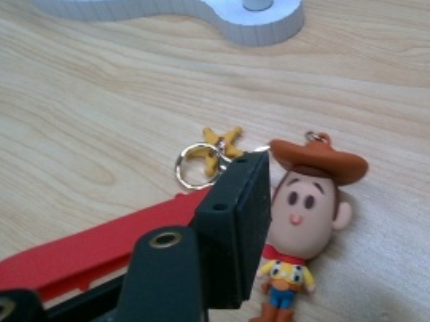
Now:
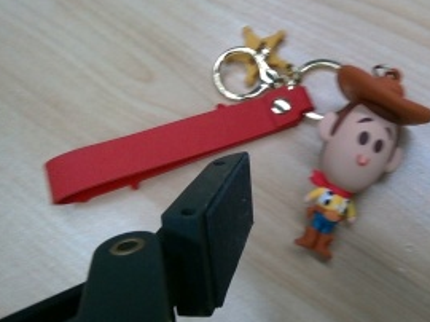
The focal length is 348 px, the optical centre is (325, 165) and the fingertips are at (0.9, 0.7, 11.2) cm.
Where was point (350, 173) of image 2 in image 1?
[295, 238]
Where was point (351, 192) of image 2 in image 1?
[303, 258]
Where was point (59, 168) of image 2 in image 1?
[3, 271]
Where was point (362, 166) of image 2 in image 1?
[298, 226]
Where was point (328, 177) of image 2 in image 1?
[277, 248]
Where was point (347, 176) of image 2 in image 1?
[294, 241]
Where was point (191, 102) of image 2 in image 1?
[152, 197]
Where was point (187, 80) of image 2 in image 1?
[148, 178]
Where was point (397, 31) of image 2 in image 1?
[343, 116]
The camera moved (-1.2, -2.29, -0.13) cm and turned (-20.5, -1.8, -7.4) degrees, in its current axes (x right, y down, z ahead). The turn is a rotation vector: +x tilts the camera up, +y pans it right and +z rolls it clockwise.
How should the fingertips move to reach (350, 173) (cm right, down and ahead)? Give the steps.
In image 1: (295, 238)
Lens distortion: small
Corrected for the turn = (295, 238) rotated by (20.5, 1.8, 7.4) degrees = (305, 109)
Shift in y = 109 - 173 = -64 px
Pixels from centre = 109 - 165 = -56 px
Depth = (focal length * move down - pixels from centre * move ahead) / shift = (348 * (-2.29) - (-56) * (-0.13)) / (-64) = (-796.92 - 7.28) / (-64) = -804.2 / (-64) = 12.6 cm
Right of the camera = (x - centre x) * depth / focal length = (350 - 325) * 12.6 / 348 = 0.9 cm
Down from the camera = (y - centre y) * depth / focal length = (173 - 165) * 12.6 / 348 = 0.3 cm
Offset = (right, down, depth) - fingertips = (0.9, 0.3, 12.6) - (0.9, 0.7, 11.2) = (0.0, -0.4, 1.4) cm
Between the fingers? maybe
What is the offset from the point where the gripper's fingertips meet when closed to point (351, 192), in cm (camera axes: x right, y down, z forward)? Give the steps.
In image 1: (303, 258)
Lens distortion: small
Corrected for the turn = (303, 258) rotated by (20.5, 1.8, 7.4) degrees = (311, 129)
Shift in y = 129 - 192 = -63 px
Pixels from centre = 129 - 165 = -36 px
Depth = (focal length * move down - pixels from centre * move ahead) / shift = (348 * (-2.29) - (-36) * (-0.13)) / (-63) = (-796.92 - 4.68) / (-63) = -801.6 / (-63) = 12.7 cm
Right of the camera = (x - centre x) * depth / focal length = (351 - 325) * 12.7 / 348 = 0.9 cm
Down from the camera = (y - centre y) * depth / focal length = (192 - 165) * 12.7 / 348 = 1.0 cm
Offset = (right, down, depth) - fingertips = (0.9, 1.0, 12.7) - (0.9, 0.7, 11.2) = (0.0, 0.3, 1.5) cm
Between the fingers? maybe
